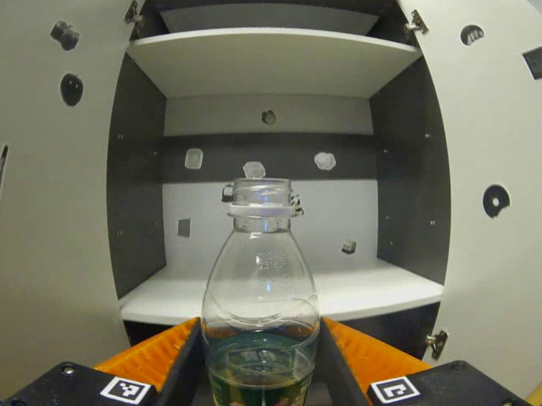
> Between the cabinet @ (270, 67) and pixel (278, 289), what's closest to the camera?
pixel (278, 289)
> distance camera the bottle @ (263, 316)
4.3 inches
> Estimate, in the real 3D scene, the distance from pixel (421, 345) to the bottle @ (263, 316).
16.0 inches
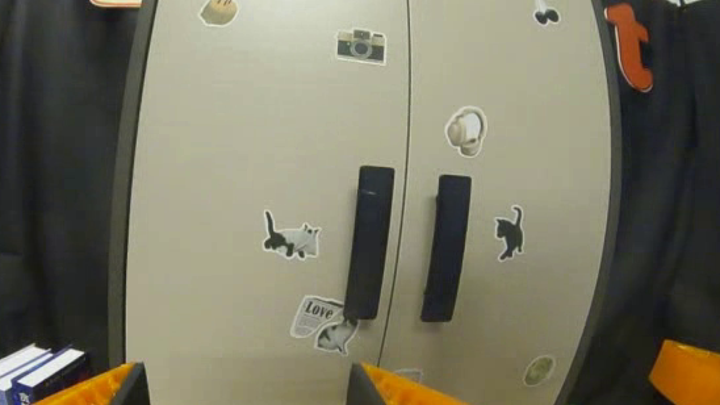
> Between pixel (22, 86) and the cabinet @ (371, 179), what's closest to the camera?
the cabinet @ (371, 179)
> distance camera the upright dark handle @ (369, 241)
14.1 inches
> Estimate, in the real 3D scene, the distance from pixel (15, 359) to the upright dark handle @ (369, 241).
21.0 inches
